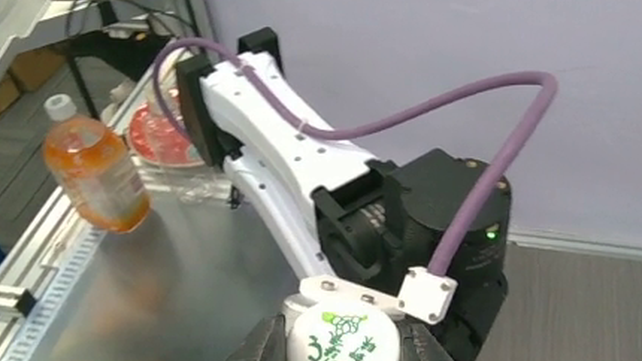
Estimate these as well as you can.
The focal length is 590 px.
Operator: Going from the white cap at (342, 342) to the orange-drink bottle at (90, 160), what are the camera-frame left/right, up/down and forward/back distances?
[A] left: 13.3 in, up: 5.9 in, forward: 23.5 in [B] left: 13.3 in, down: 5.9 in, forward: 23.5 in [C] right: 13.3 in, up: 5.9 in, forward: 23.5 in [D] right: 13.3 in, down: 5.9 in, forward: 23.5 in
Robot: A
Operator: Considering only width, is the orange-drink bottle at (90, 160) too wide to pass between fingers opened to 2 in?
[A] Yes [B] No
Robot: A
